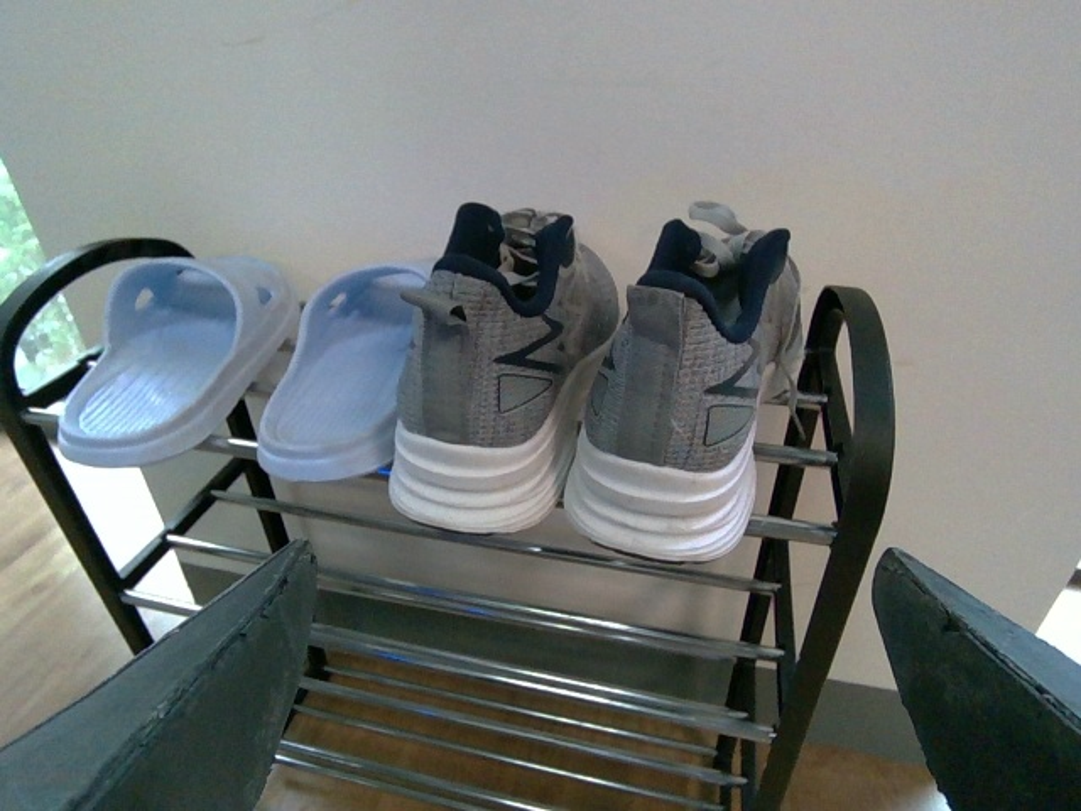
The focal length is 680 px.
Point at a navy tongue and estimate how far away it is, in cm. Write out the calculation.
Position in the image: (478, 228)
Opposite edges: (454, 226), (502, 240)
Size in pixels = √((502 - 454)² + (240 - 226)²) = 50 px
True size ≈ 2.3 cm
Depth = focal length × true size / size in pixels = 680 × 2.3 / 50 = 31.3 cm
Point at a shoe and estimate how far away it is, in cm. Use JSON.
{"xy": [516, 316], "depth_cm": 28.1}
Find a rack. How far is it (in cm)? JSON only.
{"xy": [374, 683], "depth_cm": 83.9}
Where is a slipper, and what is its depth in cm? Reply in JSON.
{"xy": [162, 413], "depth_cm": 38.7}
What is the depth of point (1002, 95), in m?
0.415
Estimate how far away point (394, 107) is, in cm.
49.5
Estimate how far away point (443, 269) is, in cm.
27.9
